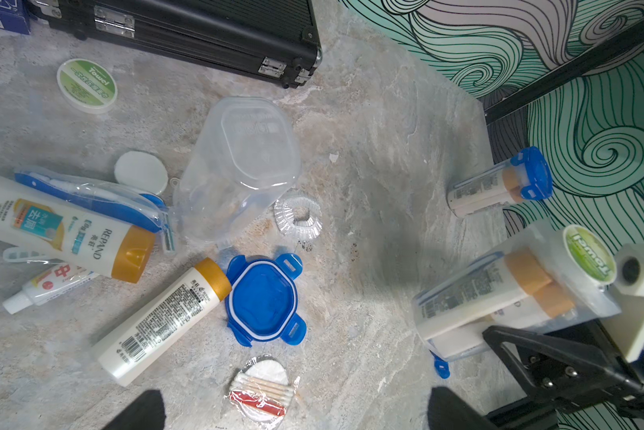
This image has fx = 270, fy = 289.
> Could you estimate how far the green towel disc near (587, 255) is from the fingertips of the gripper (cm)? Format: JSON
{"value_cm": 25}
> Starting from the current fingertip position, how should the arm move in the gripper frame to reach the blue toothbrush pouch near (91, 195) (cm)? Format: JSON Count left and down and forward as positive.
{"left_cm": 16, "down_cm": -3, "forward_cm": 14}
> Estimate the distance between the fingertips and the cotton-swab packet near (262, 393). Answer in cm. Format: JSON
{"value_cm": 22}
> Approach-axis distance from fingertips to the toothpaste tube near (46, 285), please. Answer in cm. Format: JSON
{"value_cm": 11}
